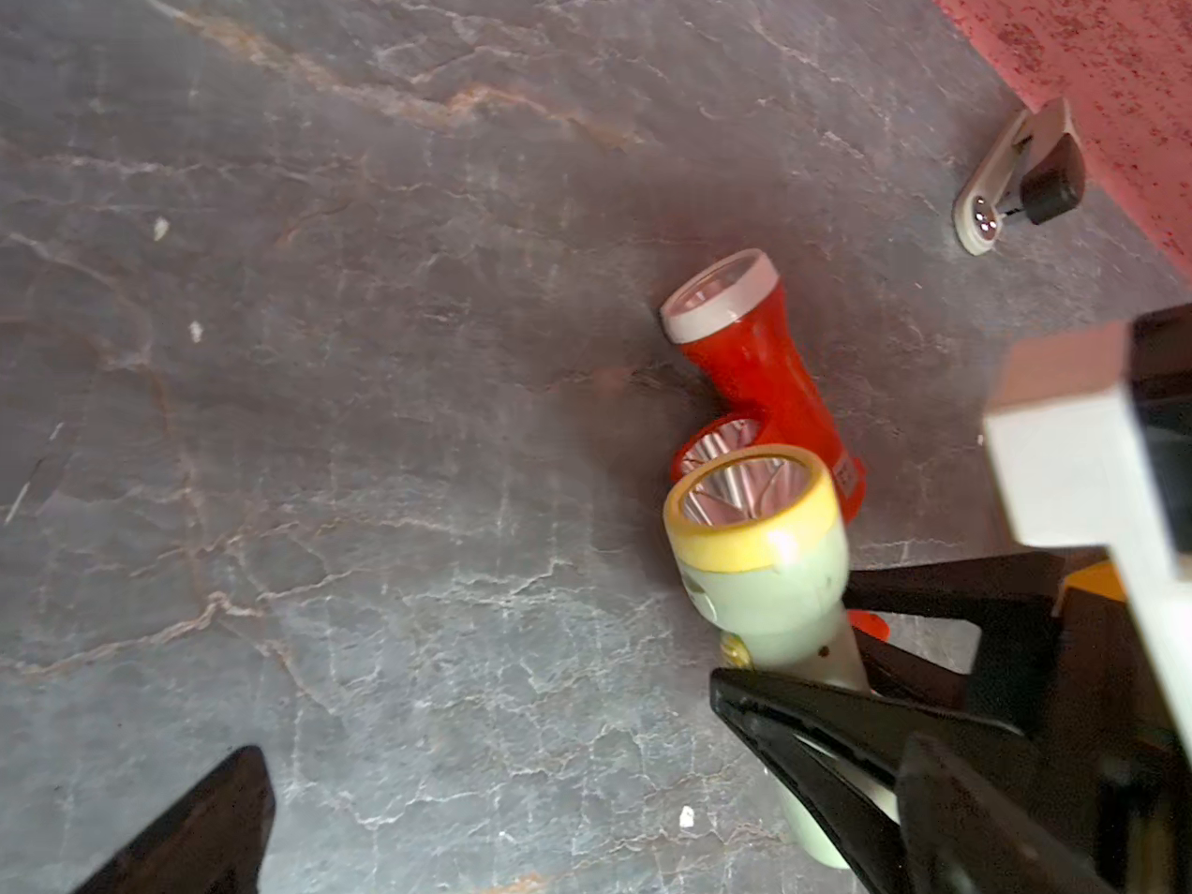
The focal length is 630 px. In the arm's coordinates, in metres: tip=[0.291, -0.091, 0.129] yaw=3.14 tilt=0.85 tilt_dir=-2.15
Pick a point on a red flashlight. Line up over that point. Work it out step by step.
Red flashlight: at (726, 312)
Where the gripper would land: (384, 665)
Offset right in the image ≈ 0.106 m
Offset up in the image ≈ 0.112 m
Image right, in the arm's axes = (cos(yaw), sin(yaw)) = (cos(3.14), sin(3.14)) = (-1.000, 0.002)
Image up, in the arm's axes = (-sin(yaw), cos(yaw)) = (-0.002, -1.000)
Move = offset right × image right + offset up × image up = 0.106 × (-1.000, 0.002) + 0.112 × (-0.002, -1.000) = (-0.106, -0.112) m
New position = tip + move = (0.291, -0.091) + (-0.106, -0.112) = (0.185, -0.203) m
Distance to move = √((-0.106)² + (-0.112)²) = 0.154 m
Lined up already (within 0.02 m)? 0.154 ≥ 0.02, so no
